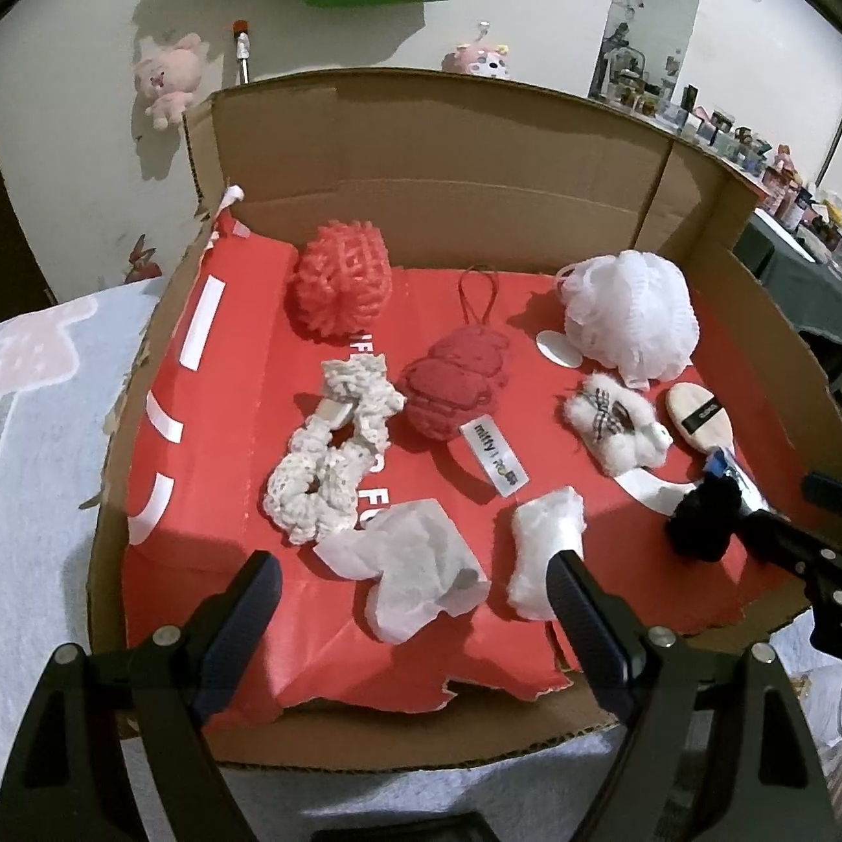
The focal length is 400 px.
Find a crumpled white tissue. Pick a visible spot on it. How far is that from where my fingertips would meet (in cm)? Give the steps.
Where the fingertips would meet: pixel (412, 553), depth ≈ 13.1 cm
Crumpled white tissue: pixel (412, 570), depth ≈ 13.6 cm
Forward = object depth - fingertip depth = 13.6 - 13.1 = 0.5 cm
Right of the fingertips ≈ 0.0 cm
Down from the fingertips ≈ 0.8 cm
Total distance = sqrt(forward^2 + right^2 + down^2) = sqrt(0.5^2 + 0.0^2 + 0.8^2) = 0.9 cm
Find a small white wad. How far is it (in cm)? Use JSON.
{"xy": [541, 543], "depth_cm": 13.9}
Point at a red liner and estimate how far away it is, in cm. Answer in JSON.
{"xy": [230, 401], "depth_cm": 15.9}
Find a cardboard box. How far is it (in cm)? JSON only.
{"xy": [445, 149], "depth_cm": 17.8}
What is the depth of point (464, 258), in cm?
24.7
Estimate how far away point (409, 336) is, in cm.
21.7
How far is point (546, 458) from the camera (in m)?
0.18
